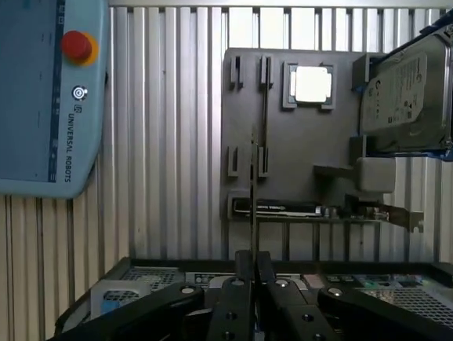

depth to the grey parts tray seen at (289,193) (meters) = 0.389
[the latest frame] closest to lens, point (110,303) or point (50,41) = point (110,303)
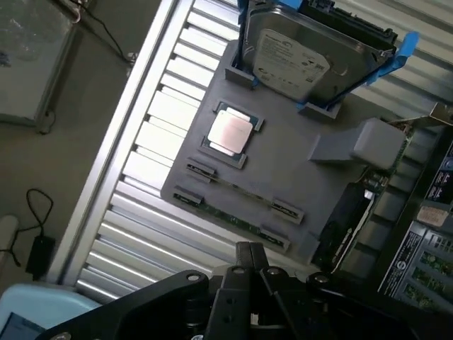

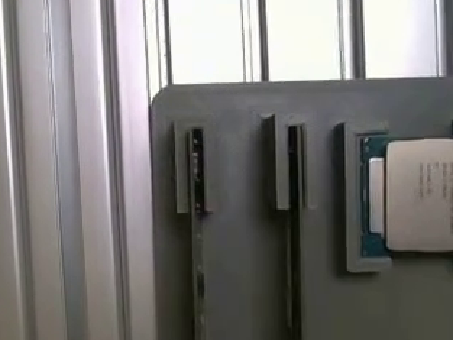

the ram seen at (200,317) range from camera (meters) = 0.224
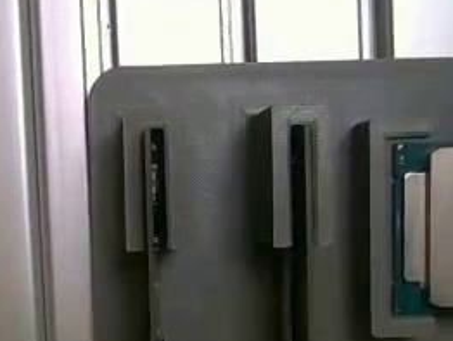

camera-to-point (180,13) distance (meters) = 0.202
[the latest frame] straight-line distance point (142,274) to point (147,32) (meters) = 0.070
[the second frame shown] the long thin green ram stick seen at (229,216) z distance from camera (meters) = 0.333
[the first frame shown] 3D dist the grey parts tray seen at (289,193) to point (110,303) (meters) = 0.240
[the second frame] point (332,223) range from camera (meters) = 0.291
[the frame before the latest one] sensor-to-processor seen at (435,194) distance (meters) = 0.222
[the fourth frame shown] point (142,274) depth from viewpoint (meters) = 0.191
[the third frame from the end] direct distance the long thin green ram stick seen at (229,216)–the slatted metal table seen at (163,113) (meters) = 0.147
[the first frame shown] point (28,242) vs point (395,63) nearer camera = point (395,63)
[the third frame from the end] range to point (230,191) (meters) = 0.331
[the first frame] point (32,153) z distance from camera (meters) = 0.358
